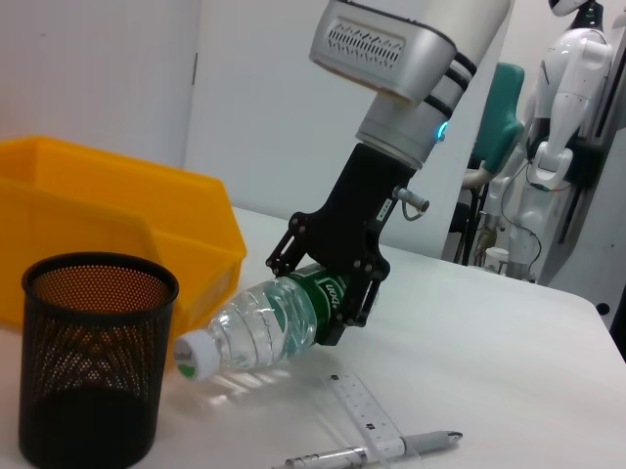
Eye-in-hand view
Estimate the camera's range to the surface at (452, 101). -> 0.422 metres
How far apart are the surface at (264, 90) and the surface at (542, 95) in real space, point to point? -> 1.349 metres
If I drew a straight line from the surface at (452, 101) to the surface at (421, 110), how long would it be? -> 0.025 metres
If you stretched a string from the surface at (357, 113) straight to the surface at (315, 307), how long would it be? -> 0.438 metres
